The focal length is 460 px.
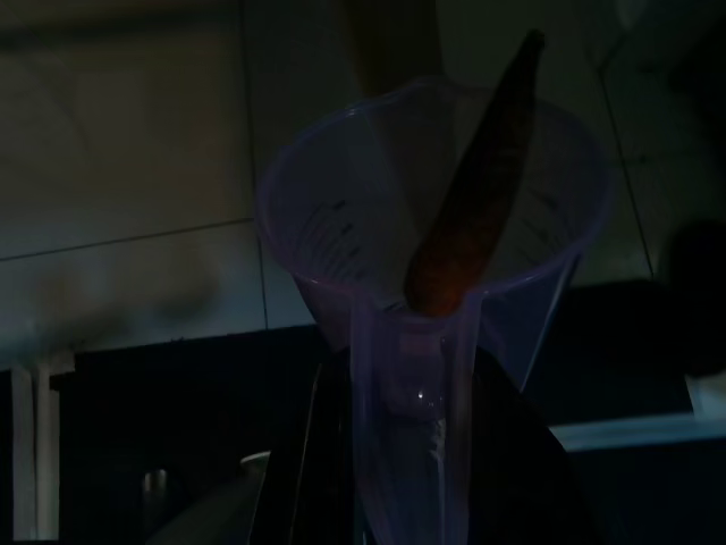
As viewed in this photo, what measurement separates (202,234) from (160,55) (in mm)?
386

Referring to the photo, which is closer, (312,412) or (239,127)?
(312,412)

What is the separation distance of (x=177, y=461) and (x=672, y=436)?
2.099ft

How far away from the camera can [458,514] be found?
8.2 centimetres

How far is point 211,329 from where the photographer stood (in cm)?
65.8

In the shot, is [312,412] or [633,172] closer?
[312,412]

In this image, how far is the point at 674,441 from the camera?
21.57 inches

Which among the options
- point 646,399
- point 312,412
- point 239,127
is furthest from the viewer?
point 239,127

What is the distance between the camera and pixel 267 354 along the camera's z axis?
640mm

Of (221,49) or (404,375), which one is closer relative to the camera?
(404,375)

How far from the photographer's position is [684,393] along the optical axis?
0.558 meters

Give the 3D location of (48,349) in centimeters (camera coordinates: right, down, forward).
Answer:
(-47.6, 12.4, 68.3)

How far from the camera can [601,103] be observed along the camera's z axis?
64.5cm

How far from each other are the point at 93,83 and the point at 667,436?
1.069 metres

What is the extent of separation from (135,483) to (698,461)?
2.380ft

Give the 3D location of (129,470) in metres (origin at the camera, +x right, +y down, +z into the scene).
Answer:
(-0.326, 0.284, 0.631)

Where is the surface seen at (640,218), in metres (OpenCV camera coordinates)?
(0.375, -0.065, 0.612)

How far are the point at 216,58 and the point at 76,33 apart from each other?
30.1 centimetres

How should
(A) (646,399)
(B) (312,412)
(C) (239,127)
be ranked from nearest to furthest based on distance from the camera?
(B) (312,412)
(A) (646,399)
(C) (239,127)

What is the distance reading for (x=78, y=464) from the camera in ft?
2.110

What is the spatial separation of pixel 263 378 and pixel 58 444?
31.8 cm

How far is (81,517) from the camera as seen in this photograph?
2.065ft

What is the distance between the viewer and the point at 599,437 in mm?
558
